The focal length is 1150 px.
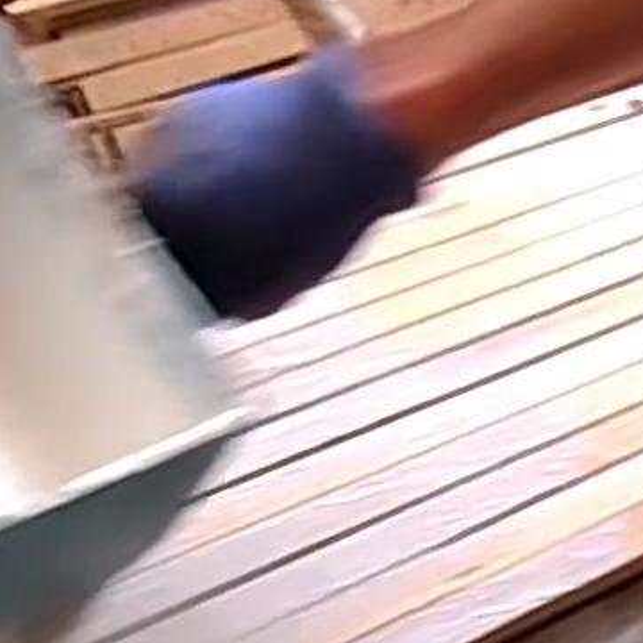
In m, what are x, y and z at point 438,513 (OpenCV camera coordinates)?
(0.048, 0.079, 0.480)

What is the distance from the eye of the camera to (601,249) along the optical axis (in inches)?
23.01

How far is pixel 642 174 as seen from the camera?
24.62 inches

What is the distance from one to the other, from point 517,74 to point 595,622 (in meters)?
0.237

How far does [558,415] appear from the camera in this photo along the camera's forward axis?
0.519m

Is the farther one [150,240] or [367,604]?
[367,604]

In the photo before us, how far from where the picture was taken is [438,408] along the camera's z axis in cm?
51.2

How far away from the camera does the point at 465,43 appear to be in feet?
1.271

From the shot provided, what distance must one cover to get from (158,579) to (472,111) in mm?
211

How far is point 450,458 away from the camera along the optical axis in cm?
49.9

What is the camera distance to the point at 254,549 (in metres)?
0.459

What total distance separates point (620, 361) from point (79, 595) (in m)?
0.269

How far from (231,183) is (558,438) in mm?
207

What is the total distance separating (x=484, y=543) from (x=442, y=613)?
0.038 metres

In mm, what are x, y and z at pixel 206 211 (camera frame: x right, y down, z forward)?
(-39, -37, 386)

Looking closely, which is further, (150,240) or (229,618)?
(229,618)

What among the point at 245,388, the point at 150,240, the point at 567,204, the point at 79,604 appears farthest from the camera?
the point at 567,204

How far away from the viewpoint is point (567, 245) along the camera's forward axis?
58.1 centimetres

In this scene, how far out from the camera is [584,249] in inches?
22.97

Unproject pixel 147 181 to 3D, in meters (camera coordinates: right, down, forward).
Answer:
(-0.058, -0.046, 0.377)

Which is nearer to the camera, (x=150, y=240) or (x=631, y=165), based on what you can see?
(x=150, y=240)

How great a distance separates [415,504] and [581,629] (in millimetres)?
87

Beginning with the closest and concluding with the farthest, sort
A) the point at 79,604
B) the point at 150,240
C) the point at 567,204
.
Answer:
the point at 150,240 → the point at 79,604 → the point at 567,204
